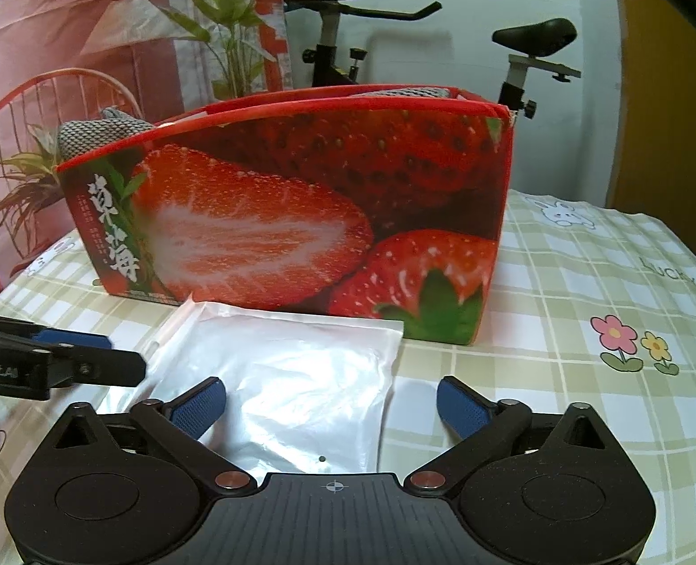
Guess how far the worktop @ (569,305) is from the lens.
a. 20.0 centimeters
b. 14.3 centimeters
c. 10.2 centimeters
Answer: a
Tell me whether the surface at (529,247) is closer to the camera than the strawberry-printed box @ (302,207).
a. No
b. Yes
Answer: a
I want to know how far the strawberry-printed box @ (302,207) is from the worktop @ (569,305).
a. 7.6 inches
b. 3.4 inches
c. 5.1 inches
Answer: a
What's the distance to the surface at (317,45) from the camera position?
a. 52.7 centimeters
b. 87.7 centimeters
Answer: b
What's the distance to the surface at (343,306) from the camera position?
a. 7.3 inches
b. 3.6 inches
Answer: a
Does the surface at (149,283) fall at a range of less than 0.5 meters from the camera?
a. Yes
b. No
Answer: a
